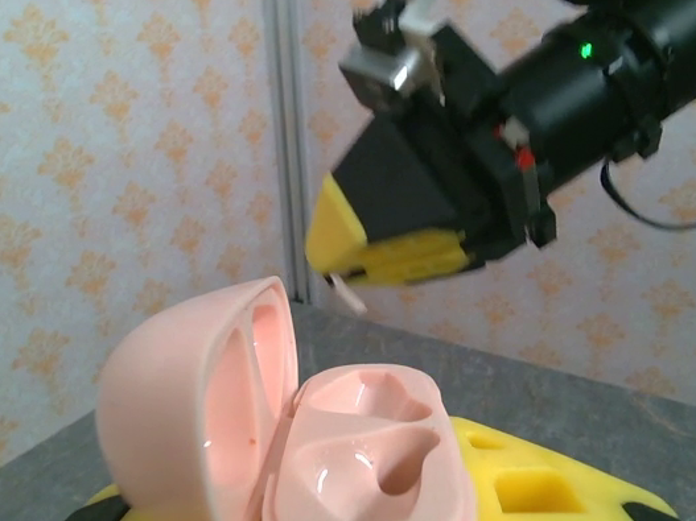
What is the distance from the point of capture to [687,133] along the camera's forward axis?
1.790 feet

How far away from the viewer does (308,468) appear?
0.060 meters

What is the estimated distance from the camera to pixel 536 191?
0.191 m

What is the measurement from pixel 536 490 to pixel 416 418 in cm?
1.8

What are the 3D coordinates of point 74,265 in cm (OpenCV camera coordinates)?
(-29.8, 0.6, 57.6)

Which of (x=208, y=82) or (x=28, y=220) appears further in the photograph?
(x=208, y=82)

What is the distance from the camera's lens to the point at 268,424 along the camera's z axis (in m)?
0.071

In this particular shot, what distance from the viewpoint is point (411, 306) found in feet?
2.687

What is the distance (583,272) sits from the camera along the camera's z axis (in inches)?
25.88

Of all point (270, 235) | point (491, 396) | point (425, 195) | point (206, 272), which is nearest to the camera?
point (425, 195)

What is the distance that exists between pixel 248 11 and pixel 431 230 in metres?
0.651

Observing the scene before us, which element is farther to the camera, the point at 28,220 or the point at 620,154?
the point at 28,220

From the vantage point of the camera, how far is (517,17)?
1.973 ft

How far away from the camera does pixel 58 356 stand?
1.894 feet

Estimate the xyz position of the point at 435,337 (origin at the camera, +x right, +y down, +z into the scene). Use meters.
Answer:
(0.137, 0.120, 0.815)

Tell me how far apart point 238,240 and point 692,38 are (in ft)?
2.204

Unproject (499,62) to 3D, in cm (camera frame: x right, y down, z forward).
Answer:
(18.8, -24.5, 62.8)

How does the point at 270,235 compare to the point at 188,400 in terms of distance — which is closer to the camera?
the point at 188,400

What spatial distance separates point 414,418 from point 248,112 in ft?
2.427

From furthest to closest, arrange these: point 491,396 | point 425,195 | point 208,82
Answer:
point 208,82, point 491,396, point 425,195

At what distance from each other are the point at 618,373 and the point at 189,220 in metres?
0.607

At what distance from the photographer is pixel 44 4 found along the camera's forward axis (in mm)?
501

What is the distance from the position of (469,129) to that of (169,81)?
0.549 m
